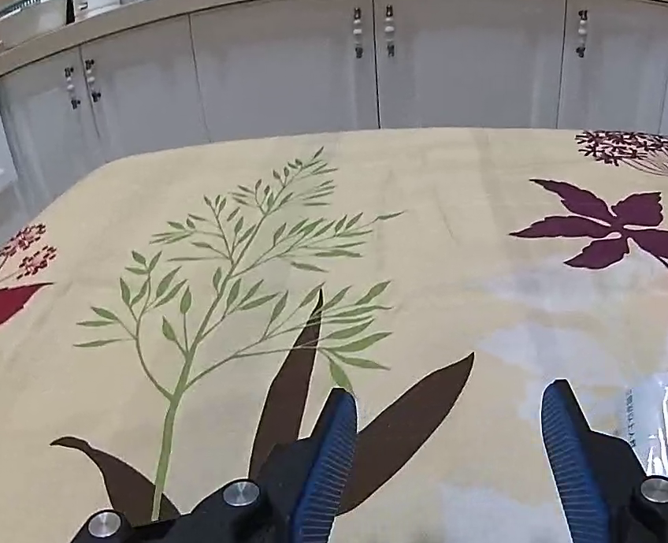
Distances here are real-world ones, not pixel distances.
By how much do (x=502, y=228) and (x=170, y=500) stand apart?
23.4 centimetres

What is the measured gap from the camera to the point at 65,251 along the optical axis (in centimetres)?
34.2

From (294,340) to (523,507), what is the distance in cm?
12.7

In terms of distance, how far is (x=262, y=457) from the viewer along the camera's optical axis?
174 mm

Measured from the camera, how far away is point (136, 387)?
0.213m

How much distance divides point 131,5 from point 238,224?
1.004m

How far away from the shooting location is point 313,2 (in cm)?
96.6

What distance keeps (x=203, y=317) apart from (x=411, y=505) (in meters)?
0.148

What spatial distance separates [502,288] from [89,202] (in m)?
0.380

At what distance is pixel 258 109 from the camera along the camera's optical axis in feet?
3.694

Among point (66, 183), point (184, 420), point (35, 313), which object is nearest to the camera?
point (184, 420)

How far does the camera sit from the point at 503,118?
3.528ft

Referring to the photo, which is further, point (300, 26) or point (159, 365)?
point (300, 26)

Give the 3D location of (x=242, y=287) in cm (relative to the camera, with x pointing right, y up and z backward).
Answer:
(-5.2, -0.8, -26.6)

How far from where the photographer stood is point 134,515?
158 millimetres

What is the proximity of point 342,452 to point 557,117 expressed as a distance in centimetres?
117.0

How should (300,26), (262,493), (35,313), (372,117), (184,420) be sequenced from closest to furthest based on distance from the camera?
(262,493) < (184,420) < (35,313) < (300,26) < (372,117)

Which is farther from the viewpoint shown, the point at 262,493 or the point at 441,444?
the point at 441,444

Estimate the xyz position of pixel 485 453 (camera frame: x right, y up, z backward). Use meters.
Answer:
(0.053, -0.067, -0.161)

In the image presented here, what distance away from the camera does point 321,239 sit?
29.6cm

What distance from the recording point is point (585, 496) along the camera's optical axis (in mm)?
70

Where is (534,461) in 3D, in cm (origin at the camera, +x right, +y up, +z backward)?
(6.9, -6.9, -15.3)

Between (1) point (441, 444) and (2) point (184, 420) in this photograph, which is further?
(2) point (184, 420)
